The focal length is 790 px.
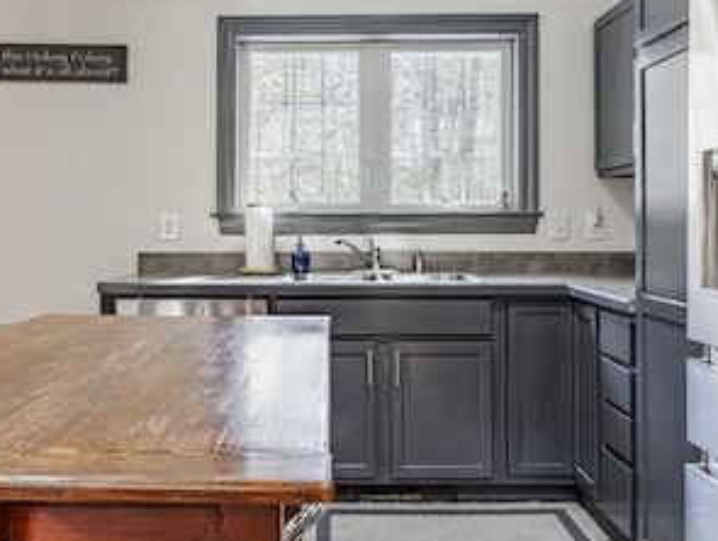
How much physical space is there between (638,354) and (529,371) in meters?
0.77

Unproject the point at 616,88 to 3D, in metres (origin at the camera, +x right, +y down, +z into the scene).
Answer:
(1.12, -0.80, 3.48)

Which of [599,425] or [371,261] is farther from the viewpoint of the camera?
[371,261]

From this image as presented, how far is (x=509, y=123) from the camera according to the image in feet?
12.6

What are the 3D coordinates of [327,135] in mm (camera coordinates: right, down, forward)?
(-159, -669, 3848)

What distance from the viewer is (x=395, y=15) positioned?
3.73m

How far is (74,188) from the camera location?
12.3 feet

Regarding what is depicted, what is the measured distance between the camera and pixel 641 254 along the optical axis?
245 centimetres

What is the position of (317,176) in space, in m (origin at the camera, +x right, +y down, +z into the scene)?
(-0.21, -0.46, 3.85)

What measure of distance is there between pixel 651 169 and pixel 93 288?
8.53ft

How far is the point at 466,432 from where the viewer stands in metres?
3.25

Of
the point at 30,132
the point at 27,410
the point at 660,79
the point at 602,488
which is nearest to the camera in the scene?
the point at 27,410

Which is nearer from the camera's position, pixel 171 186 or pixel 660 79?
pixel 660 79

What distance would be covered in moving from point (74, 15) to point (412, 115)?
1707 mm

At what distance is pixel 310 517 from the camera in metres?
1.51

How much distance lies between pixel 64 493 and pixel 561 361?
2687mm

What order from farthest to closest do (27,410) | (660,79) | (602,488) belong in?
1. (602,488)
2. (660,79)
3. (27,410)

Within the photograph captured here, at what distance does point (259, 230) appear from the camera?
3639 mm

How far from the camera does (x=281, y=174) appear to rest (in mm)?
3838

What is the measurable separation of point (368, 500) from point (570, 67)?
2.19 metres

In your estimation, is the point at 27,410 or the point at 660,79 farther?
the point at 660,79

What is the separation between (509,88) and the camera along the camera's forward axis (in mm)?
3840

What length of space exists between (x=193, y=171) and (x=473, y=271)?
142cm
